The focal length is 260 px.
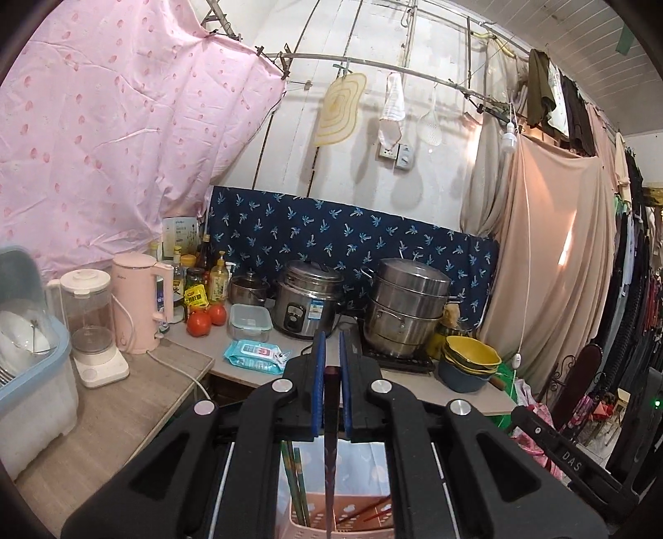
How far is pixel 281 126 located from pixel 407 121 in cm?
65.3

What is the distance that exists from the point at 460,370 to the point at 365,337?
14.66 inches

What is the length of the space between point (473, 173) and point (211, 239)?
139.6 centimetres

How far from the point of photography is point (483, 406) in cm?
66.8

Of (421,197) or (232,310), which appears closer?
(232,310)

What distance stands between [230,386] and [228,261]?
2.303ft

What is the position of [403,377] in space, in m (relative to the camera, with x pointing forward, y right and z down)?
(0.807, 0.247, 0.375)

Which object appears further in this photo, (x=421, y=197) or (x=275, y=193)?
(x=421, y=197)

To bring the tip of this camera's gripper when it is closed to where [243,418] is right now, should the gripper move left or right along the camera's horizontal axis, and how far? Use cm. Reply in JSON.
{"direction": "left", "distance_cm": 2.4}

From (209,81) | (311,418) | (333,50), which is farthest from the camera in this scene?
(333,50)

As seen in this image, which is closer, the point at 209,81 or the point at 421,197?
the point at 209,81

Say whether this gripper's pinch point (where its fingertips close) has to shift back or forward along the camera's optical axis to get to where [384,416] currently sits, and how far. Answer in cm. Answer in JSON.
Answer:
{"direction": "back", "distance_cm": 6.2}

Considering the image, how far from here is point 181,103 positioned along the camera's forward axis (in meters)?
0.67

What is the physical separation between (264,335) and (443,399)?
0.63 meters

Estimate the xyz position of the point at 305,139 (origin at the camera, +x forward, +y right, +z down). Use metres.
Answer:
(1.162, -0.133, -0.649)

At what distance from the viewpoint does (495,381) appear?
2.653ft

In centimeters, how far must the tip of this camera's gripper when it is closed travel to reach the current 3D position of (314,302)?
77.0

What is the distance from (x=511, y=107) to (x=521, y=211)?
21.75 inches

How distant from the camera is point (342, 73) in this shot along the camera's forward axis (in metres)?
1.05

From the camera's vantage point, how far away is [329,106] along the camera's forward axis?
0.98m

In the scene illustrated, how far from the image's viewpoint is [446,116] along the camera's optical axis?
1.12 metres

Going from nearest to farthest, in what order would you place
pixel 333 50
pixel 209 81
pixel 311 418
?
pixel 311 418 → pixel 209 81 → pixel 333 50

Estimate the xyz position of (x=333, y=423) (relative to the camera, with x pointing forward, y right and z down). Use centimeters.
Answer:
(10.3, 0.1, 7.1)

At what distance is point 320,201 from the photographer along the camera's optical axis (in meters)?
1.10

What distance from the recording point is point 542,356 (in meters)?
0.97

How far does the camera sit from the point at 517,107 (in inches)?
38.68

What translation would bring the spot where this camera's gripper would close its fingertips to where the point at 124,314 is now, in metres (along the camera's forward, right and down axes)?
(0.334, -0.508, 0.076)
